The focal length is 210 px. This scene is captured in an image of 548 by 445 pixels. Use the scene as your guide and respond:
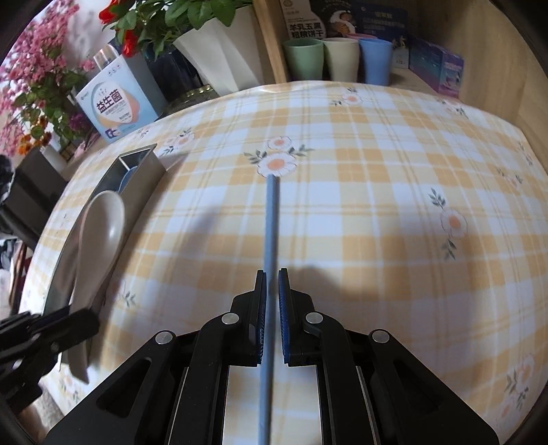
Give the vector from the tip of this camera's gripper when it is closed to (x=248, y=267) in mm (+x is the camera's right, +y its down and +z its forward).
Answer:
(-17, -7, 22)

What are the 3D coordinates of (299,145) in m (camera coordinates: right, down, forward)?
(0.031, -0.088, 0.216)

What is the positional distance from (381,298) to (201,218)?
16.2cm

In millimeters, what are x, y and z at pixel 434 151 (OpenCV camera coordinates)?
(184, -85, 173)

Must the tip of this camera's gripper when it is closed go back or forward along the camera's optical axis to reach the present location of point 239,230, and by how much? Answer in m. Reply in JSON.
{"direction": "forward", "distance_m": 0.042}

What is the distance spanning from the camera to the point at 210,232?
177 millimetres

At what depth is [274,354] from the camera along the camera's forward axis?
11.5 cm

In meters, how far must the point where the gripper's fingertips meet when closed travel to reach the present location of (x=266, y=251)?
0.033

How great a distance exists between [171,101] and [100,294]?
57.5cm

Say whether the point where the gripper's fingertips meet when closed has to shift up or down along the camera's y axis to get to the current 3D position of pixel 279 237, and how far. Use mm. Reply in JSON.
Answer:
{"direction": "up", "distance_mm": 29}

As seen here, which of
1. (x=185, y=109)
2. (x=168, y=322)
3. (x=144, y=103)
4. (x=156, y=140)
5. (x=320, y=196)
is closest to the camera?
(x=168, y=322)

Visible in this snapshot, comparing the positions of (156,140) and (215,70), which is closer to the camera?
(215,70)

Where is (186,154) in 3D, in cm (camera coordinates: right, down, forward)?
(-11.3, -9.8, 26.0)

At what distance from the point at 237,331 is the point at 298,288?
69mm

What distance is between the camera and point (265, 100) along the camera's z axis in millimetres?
285

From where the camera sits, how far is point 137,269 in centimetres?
17.5

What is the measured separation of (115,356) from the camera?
128mm

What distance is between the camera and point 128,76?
33.8cm

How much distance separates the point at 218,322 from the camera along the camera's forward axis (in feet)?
0.245

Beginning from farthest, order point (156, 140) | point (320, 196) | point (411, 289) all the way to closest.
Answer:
point (156, 140) → point (320, 196) → point (411, 289)

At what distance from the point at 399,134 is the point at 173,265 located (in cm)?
27.6

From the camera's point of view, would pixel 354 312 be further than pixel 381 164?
No

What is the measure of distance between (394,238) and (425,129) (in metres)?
0.181

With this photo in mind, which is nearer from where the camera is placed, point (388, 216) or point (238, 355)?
point (238, 355)

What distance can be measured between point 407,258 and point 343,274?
0.050 m

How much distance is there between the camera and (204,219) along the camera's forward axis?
187 mm

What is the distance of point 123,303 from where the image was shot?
15.7 centimetres
